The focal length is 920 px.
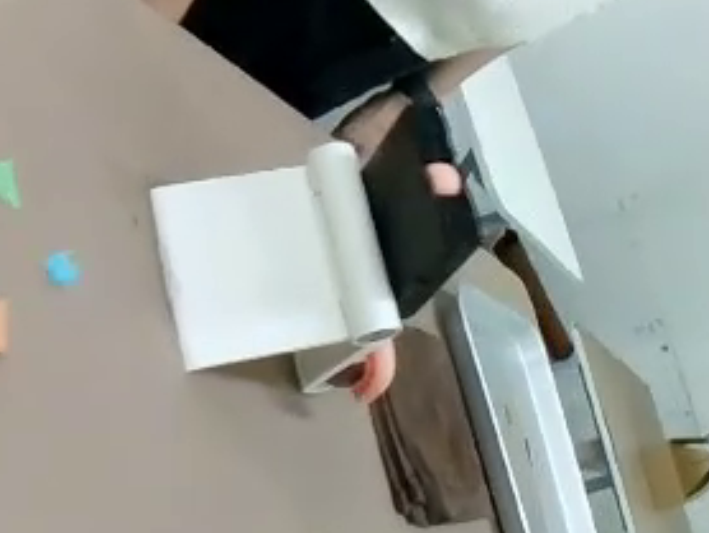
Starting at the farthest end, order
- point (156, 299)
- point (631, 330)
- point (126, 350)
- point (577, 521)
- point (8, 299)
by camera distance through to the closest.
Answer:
point (631, 330), point (577, 521), point (156, 299), point (126, 350), point (8, 299)

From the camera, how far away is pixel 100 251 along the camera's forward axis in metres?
0.427

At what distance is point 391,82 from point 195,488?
0.595 m

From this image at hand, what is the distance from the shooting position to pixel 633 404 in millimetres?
2760

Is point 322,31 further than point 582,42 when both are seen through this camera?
No

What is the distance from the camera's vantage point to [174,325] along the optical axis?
460mm

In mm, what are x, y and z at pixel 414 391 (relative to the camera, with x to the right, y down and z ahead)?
(46, 96, 708)

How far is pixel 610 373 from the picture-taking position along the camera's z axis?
2601 millimetres

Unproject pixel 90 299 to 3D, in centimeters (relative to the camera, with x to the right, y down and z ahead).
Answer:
(-12.0, 1.2, 40.8)

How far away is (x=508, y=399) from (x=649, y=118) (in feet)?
10.012

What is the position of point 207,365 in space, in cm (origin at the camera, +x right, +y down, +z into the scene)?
(-7.4, 4.9, 45.8)

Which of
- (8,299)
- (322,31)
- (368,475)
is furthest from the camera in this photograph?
(322,31)

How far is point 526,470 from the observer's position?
3.165 feet

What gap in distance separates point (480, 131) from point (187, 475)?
1.152 meters

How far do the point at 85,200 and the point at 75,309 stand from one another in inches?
2.46

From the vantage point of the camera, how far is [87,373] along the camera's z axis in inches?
15.23

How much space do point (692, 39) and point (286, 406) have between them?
10.422 ft

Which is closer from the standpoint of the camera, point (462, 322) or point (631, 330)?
point (462, 322)

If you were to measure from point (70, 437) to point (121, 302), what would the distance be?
3.39 inches

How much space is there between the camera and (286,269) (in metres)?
0.480

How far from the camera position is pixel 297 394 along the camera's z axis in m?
0.553

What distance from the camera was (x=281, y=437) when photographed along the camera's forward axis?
515 millimetres

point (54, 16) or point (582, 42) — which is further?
point (582, 42)
